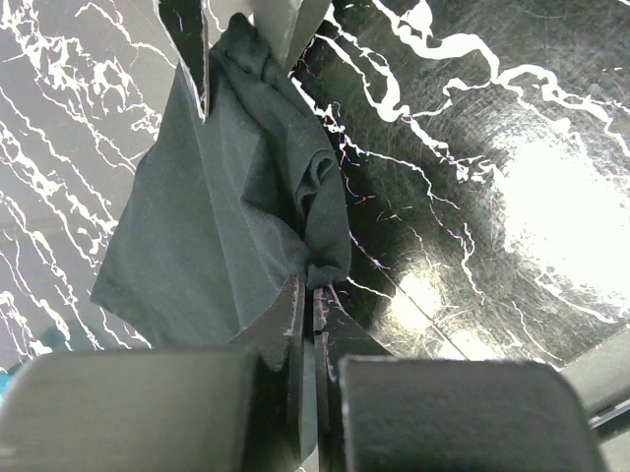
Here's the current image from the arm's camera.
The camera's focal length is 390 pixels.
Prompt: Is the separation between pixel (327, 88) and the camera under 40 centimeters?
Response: Yes

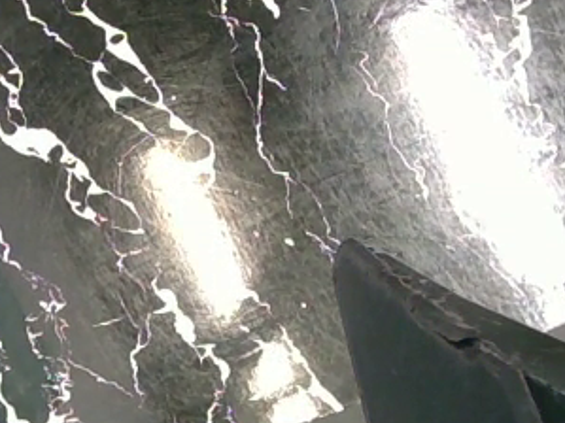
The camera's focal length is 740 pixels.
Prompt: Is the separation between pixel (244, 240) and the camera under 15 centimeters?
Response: No

